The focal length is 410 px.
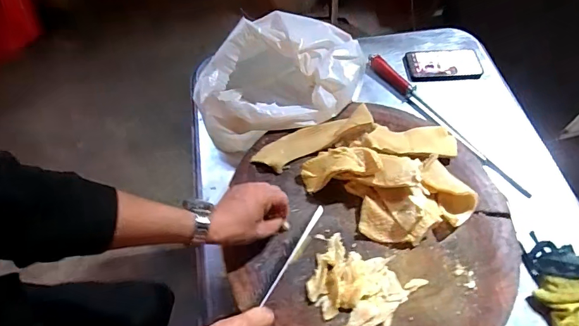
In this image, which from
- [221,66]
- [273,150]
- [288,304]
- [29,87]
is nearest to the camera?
[288,304]

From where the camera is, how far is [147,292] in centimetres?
81.4

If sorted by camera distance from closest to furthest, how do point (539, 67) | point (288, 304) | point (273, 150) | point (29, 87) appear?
point (288, 304)
point (273, 150)
point (539, 67)
point (29, 87)

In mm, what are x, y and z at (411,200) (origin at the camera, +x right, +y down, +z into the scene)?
(187, 56, 628)

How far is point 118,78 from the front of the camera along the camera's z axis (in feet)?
6.96

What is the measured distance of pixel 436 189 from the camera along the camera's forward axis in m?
0.65

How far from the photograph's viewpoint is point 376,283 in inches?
23.72

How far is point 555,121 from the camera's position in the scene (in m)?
1.53

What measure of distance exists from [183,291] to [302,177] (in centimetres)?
60.0

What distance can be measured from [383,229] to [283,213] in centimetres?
16.1

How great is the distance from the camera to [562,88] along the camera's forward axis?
1466 millimetres

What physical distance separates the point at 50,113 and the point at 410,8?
1875mm

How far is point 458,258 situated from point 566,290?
0.18m

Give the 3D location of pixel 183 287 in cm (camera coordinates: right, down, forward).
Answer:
(-27.9, 32.3, 110.9)

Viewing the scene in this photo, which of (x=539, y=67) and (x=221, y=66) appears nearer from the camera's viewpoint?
(x=221, y=66)

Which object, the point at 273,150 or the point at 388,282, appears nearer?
the point at 388,282

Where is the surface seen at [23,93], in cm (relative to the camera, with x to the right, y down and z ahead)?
(-135.0, -35.8, 206.6)

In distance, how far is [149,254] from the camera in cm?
111.3

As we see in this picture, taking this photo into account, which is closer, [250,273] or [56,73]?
[250,273]

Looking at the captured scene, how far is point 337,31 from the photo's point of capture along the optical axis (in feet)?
2.67

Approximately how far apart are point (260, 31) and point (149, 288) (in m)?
0.55

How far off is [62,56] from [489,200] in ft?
6.96

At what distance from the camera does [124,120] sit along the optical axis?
81.42 inches
